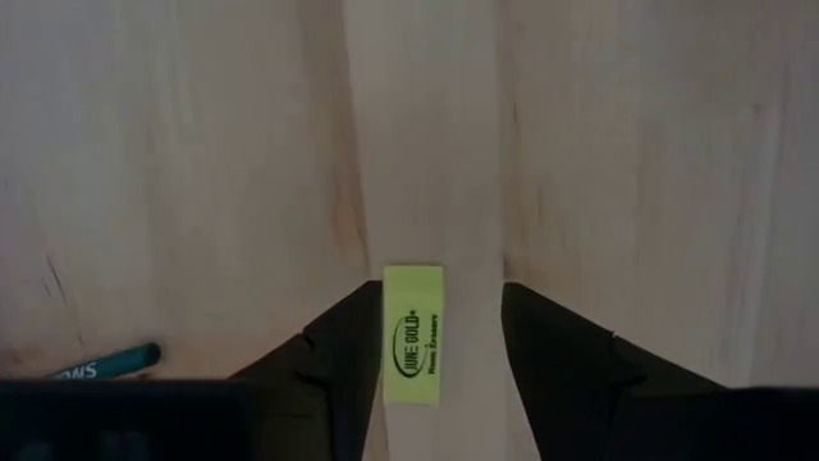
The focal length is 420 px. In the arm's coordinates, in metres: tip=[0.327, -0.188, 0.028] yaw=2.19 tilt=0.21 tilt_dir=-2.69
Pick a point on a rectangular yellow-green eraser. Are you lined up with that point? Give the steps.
Rectangular yellow-green eraser: pixel (413, 282)
Spot straight below the gripper: (438, 274)
Error right in the picture ≈ -0.008 m
Error up in the picture ≈ -0.003 m
Picture right, in the arm's axes = (cos(yaw), sin(yaw)) = (cos(2.19), sin(2.19)) = (-0.580, 0.814)
Picture up, in the arm's axes = (-sin(yaw), cos(yaw)) = (-0.814, -0.580)
Move = error right × picture right + error up × picture up = -0.008 × (-0.580, 0.814) + (-0.003) × (-0.814, -0.580) = (0.007, -0.005) m
New position = tip + move = (0.327, -0.188) + (0.007, -0.005) = (0.334, -0.193) m
Length of the move = √(0.007² + (-0.005)²) = 0.009 m
Lined up (within 0.02 m)? 0.009 < 0.02, so yes
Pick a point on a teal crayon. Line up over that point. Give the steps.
Teal crayon: pixel (120, 364)
Spot straight below the gripper: (438, 274)
Error right in the picture ≈ -0.111 m
Error up in the picture ≈ -0.030 m
Picture right, in the arm's axes = (cos(yaw), sin(yaw)) = (cos(2.19), sin(2.19)) = (-0.580, 0.814)
Picture up, in the arm's axes = (-sin(yaw), cos(yaw)) = (-0.814, -0.580)
Move = error right × picture right + error up × picture up = -0.111 × (-0.580, 0.814) + (-0.030) × (-0.814, -0.580) = (0.089, -0.073) m
New position = tip + move = (0.327, -0.188) + (0.089, -0.073) = (0.416, -0.261) m
Length of the move = √(0.089² + (-0.073)²) = 0.115 m
Lined up before the move (within 0.02 m)? 0.115 ≥ 0.02, so no
